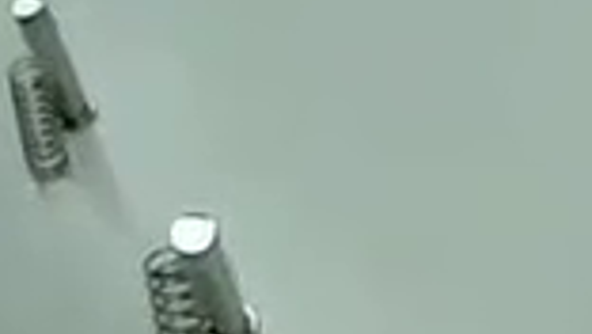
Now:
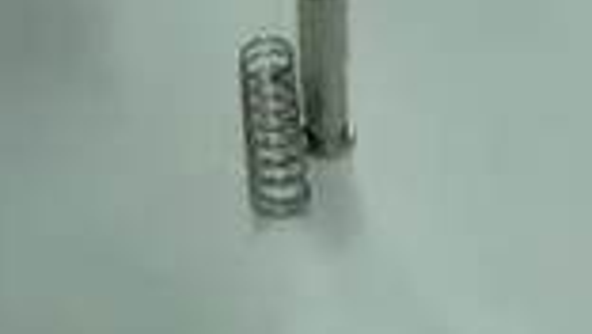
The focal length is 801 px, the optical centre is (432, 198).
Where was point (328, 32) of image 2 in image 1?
[50, 46]
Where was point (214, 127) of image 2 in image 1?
[12, 124]
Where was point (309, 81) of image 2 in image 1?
[54, 81]
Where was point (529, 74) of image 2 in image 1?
[226, 26]
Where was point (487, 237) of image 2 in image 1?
[205, 146]
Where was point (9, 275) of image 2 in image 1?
out of view
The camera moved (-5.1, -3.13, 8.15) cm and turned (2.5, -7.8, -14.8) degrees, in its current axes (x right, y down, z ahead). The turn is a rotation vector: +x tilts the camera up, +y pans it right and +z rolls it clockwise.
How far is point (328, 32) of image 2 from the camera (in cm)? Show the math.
Same point in image 1: (50, 46)
Lens distortion: too large to triangulate
Depth by eye ≈ 17.7 cm
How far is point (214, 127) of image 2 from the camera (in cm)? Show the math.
Same point in image 1: (12, 124)
Lens distortion: too large to triangulate
Depth by eye ≈ 21.6 cm
